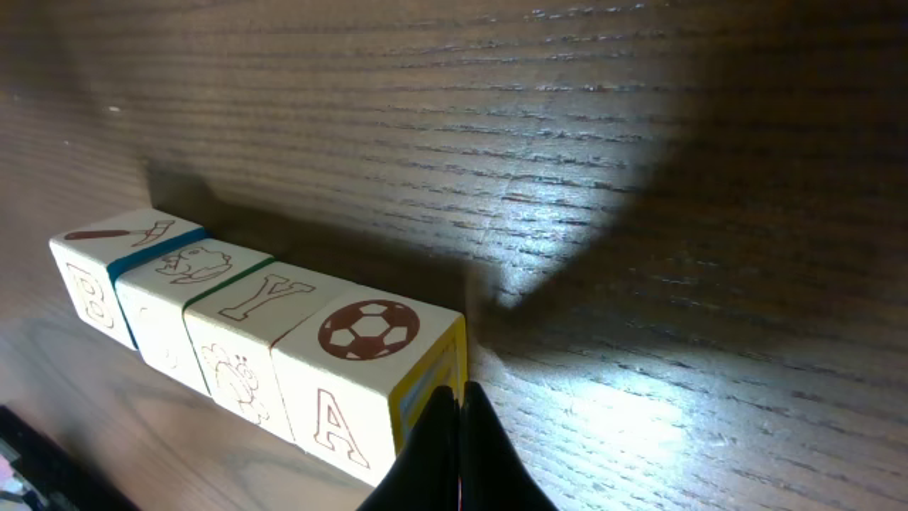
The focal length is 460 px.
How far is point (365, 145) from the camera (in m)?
0.096
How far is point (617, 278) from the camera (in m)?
0.080
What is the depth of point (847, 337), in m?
0.066
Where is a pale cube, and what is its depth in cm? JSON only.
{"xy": [366, 356], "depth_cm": 8.8}
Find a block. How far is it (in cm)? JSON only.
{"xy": [100, 250], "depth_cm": 12.2}
